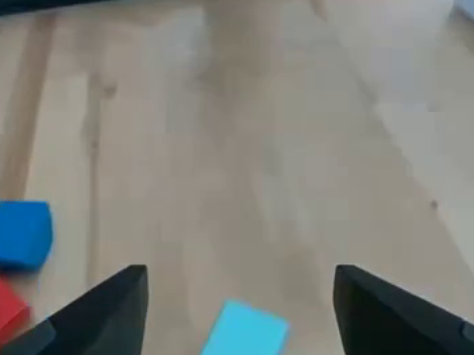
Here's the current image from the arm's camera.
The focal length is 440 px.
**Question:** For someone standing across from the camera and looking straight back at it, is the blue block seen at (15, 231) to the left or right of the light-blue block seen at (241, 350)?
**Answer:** Right

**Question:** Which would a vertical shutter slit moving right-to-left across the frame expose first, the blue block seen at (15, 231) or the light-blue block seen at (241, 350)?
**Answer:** The light-blue block

